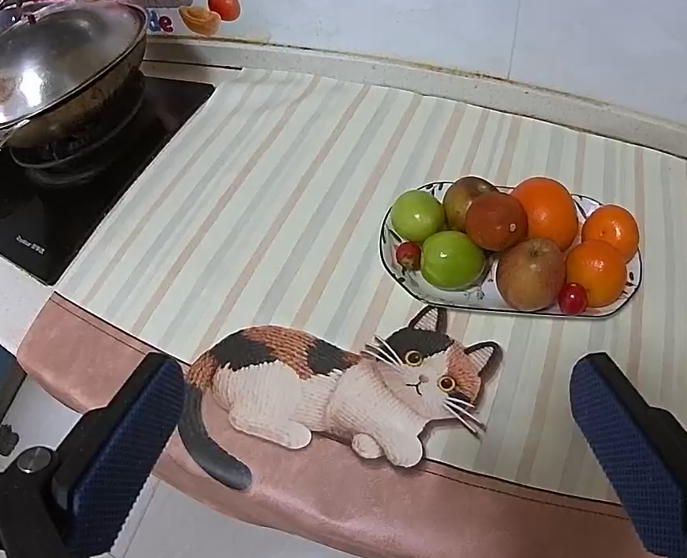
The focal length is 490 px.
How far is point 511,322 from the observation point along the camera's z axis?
45.6 cm

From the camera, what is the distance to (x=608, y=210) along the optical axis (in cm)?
43.9

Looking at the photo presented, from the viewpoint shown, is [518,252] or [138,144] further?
[138,144]

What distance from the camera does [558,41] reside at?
0.520m

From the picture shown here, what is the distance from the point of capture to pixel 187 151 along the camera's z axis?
63.7 cm

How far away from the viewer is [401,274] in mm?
471

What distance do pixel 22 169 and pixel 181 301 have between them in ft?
1.394

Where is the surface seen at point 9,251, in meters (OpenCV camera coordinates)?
(-0.464, -0.022, 0.562)

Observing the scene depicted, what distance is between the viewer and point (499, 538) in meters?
0.347

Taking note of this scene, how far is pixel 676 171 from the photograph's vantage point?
1.776 ft

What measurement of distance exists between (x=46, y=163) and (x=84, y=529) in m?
0.661

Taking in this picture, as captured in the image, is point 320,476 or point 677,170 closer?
point 320,476

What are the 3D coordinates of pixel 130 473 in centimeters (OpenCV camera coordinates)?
(-4.5, 4.2, 9.1)

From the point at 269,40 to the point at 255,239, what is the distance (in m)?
0.363

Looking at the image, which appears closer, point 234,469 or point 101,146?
point 234,469

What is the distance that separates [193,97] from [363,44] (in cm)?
28.1

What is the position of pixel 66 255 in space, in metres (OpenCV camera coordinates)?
(-0.353, -0.019, 0.548)

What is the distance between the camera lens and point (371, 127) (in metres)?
0.630

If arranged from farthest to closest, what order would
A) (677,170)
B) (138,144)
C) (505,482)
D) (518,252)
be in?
(138,144)
(677,170)
(518,252)
(505,482)

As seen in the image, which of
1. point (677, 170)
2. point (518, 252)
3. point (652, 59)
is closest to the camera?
point (518, 252)

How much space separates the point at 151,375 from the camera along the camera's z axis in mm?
106

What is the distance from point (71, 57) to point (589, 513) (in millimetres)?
757

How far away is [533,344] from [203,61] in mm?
687
